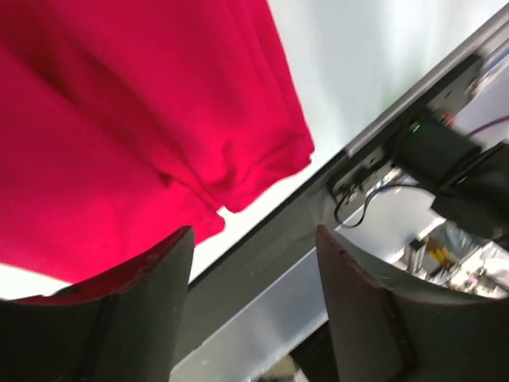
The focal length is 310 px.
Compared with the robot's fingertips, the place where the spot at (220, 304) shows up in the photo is lower.
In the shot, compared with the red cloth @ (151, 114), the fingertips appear lower.
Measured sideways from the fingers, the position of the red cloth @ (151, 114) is 0.047m to the left.
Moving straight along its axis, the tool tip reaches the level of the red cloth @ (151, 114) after 0.038m.
